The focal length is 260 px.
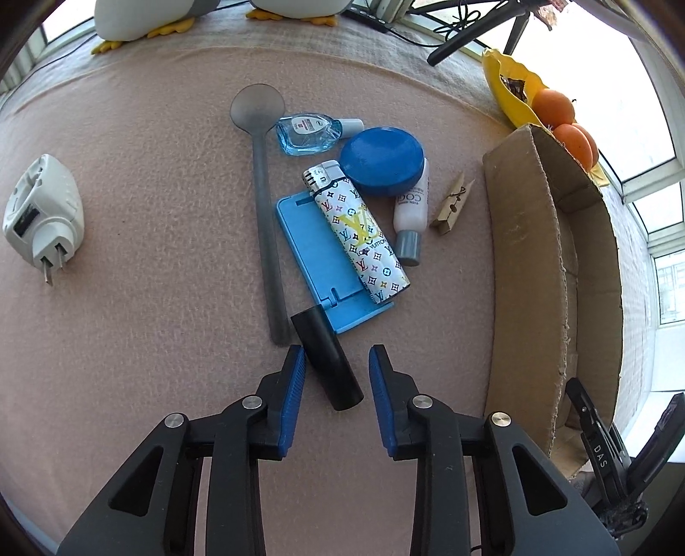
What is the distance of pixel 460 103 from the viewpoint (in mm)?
200

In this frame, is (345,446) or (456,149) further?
(456,149)

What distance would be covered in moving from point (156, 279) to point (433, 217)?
167 millimetres

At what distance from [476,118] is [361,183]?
185 mm

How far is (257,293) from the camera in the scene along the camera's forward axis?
12.5 centimetres

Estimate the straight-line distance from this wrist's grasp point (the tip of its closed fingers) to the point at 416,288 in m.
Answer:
0.059

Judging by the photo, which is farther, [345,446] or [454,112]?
[454,112]

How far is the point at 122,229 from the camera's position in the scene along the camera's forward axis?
0.110 m

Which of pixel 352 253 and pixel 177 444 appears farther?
pixel 352 253

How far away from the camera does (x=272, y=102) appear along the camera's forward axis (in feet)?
0.450

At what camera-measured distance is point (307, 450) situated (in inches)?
4.60

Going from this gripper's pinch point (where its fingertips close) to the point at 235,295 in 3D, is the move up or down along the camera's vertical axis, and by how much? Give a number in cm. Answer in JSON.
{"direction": "up", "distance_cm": 2.9}

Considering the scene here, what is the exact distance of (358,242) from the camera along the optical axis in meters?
0.128

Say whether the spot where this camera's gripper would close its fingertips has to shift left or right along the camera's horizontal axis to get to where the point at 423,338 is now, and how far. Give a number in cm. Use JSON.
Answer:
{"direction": "right", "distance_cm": 4.9}

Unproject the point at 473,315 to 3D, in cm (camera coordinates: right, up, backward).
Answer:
(8.9, -2.0, -15.5)

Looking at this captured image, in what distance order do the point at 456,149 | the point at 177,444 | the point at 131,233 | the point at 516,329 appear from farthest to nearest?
the point at 456,149 > the point at 516,329 > the point at 131,233 > the point at 177,444

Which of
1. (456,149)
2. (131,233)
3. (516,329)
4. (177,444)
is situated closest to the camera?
(177,444)

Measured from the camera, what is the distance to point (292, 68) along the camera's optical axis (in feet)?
0.518

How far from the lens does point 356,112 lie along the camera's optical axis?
0.532ft

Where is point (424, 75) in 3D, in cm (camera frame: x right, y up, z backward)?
(9.1, 22.0, -20.2)

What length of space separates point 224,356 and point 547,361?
6.54 inches

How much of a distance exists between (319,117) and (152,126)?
0.117 m

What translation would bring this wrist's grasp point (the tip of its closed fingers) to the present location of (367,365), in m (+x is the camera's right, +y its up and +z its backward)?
(0.016, -0.008, -0.002)

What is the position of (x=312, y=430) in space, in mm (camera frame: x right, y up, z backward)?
(-13, -75, -120)

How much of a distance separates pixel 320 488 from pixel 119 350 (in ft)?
0.433

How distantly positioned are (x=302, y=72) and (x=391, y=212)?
5.56 inches

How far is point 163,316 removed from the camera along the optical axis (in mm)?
111
